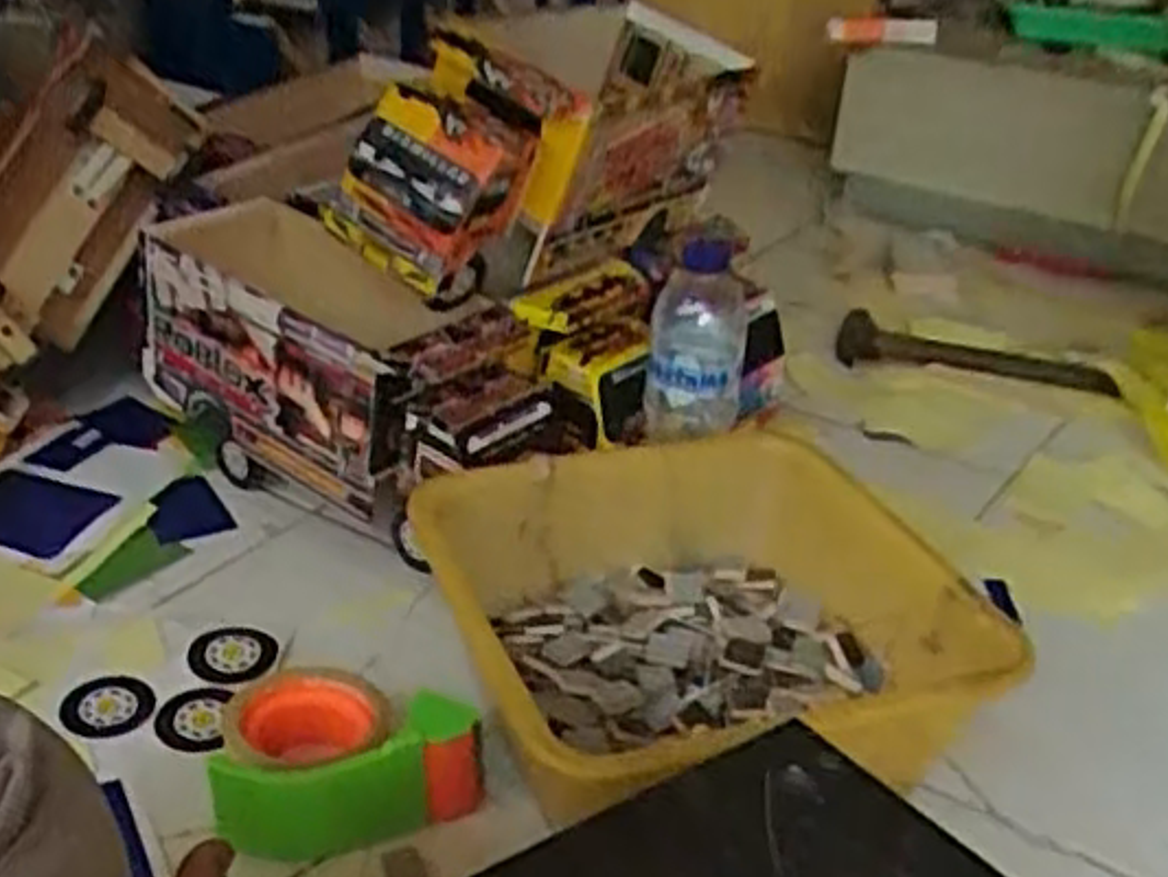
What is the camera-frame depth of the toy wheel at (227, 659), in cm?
83.3
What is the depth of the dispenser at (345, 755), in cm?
72.7
